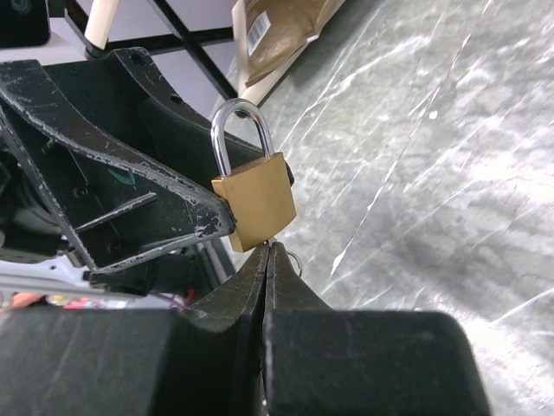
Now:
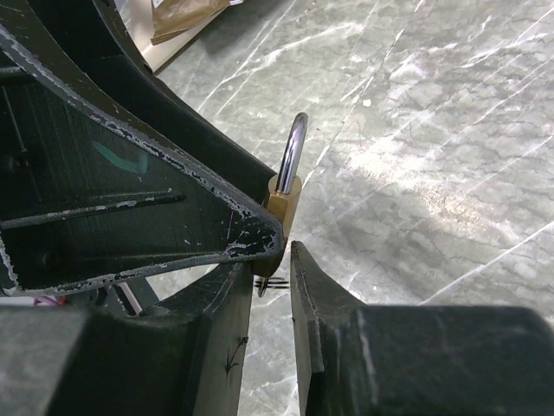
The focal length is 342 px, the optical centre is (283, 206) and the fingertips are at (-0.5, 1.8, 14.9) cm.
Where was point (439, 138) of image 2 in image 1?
[509, 144]
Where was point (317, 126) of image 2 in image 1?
[386, 143]
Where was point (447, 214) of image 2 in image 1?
[517, 227]
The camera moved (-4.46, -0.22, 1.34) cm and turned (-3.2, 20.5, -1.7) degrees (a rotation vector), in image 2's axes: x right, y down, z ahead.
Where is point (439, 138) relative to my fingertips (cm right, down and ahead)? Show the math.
Match in image 1: (509, 144)
Lens distortion: small
With the camera's turn undone = (509, 144) rotated by (3.2, -20.5, 1.7) degrees = (365, 139)
Shift in x = 365 − 439 = -74 px
Pixels from centre = 365 − 283 = 82 px
Depth = (focal length × move right − pixels from centre × move ahead) ÷ shift = (342 × (-4.46) − 82 × 1.34) ÷ (-74) = (-1525.32 − 109.88) ÷ (-74) = -1635.2 ÷ (-74) = 22.1 cm
Right of the camera = (x − centre x) × depth ÷ focal length = (439 − 283) × 22.1 ÷ 342 = 10.1 cm
Down from the camera = (y − centre y) × depth ÷ focal length = (138 − 206) × 22.1 ÷ 342 = -4.4 cm
From the fingertips = (right, down, depth) − fingertips = (10.1, -4.4, 22.1) − (-0.5, 1.8, 14.9) = (10.6, -6.2, 7.2) cm
Between the fingers? no
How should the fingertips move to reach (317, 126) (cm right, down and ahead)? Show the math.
Match in image 1: (386, 143)
Lens distortion: small
With the camera's turn undone = (386, 143) rotated by (3.2, -20.5, 1.7) degrees = (263, 127)
Shift in x = 263 − 317 = -54 px
Pixels from centre = 263 − 283 = -20 px
Depth = (focal length × move right − pixels from centre × move ahead) ÷ shift = (342 × (-4.46) − (-20) × 1.34) ÷ (-54) = (-1525.32 − (-26.8)) ÷ (-54) = -1498.52 ÷ (-54) = 27.8 cm
Right of the camera = (x − centre x) × depth ÷ focal length = (317 − 283) × 27.8 ÷ 342 = 2.8 cm
Down from the camera = (y − centre y) × depth ÷ focal length = (126 − 206) × 27.8 ÷ 342 = -6.5 cm
From the fingertips = (right, down, depth) − fingertips = (2.8, -6.5, 27.8) − (-0.5, 1.8, 14.9) = (3.3, -8.3, 12.9) cm
Between the fingers? no
